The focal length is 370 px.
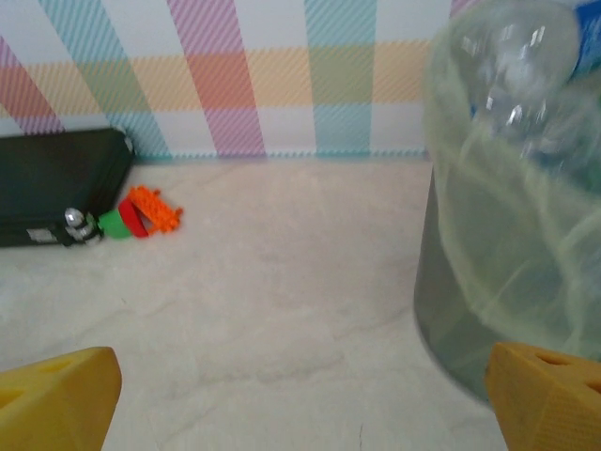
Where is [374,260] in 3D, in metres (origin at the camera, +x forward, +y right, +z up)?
(0.463, 0.098, -0.043)

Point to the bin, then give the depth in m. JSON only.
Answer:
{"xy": [451, 310], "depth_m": 0.292}

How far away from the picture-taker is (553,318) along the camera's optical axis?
0.15 metres

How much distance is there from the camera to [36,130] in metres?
0.65

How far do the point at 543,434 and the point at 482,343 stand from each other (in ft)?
0.74

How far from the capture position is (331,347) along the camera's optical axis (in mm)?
400

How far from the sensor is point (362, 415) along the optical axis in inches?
13.93

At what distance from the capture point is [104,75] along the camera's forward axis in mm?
553

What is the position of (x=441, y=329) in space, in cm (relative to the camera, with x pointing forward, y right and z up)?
(32.7, 13.0, -9.1)

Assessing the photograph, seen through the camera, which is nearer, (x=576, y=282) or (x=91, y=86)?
(x=576, y=282)

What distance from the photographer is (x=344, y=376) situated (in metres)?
0.38

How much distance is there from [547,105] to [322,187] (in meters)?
0.37

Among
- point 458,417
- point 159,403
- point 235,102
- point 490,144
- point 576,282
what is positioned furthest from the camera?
point 235,102

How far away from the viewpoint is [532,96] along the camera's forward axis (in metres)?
0.20

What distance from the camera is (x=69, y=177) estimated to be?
529 millimetres

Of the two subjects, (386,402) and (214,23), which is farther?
(214,23)

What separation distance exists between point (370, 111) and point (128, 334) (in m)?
0.45

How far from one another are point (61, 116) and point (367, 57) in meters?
0.51
